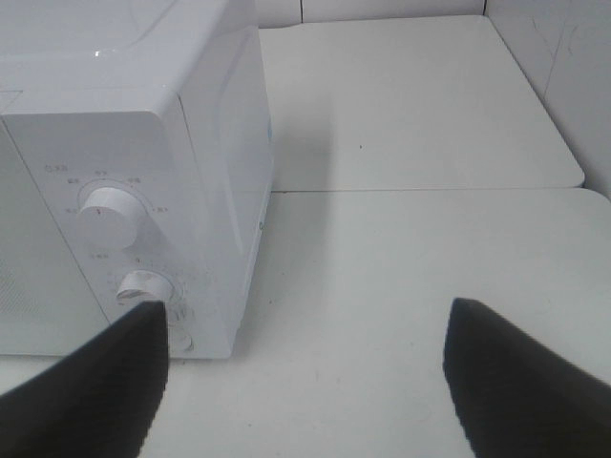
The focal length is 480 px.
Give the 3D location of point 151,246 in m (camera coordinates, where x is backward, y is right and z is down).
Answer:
(-0.327, -0.105, 0.025)

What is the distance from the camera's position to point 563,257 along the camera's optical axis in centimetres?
49.6

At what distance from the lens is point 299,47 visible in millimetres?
962

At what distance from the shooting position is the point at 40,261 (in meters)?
0.347

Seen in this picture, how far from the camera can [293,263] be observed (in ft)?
1.686

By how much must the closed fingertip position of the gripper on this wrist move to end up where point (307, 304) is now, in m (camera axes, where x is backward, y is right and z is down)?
(-0.350, 0.002, 0.062)

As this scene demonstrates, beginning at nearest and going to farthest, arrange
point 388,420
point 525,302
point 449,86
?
point 388,420 → point 525,302 → point 449,86

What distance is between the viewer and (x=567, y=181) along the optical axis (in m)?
0.586

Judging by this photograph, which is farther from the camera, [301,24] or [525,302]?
[301,24]

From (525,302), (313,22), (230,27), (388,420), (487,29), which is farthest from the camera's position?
(313,22)

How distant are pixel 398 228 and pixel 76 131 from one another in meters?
0.366

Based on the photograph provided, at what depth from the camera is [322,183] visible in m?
0.619

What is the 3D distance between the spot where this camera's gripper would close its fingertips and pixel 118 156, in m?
0.204

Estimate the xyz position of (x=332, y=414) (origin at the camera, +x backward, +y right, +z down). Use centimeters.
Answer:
(-38.5, 2.2, 16.3)

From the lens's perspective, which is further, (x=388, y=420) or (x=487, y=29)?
(x=487, y=29)

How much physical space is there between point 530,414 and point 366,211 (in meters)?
0.491

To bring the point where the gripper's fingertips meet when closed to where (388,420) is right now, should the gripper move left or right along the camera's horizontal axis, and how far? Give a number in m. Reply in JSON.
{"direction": "right", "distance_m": 0.065}

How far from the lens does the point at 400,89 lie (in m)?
0.797

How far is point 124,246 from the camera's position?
0.998ft

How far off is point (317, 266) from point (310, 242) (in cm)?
3.8

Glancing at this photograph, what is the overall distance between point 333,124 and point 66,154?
0.492 m

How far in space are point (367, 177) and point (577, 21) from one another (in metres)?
0.330

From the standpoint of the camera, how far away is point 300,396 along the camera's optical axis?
399mm

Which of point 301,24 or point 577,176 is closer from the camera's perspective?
point 577,176

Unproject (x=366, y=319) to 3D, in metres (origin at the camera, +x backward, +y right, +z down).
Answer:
(-0.453, 0.057, 0.103)

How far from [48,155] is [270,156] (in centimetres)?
33.6

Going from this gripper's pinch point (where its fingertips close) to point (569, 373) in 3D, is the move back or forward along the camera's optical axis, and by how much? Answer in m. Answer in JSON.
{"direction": "back", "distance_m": 0.036}
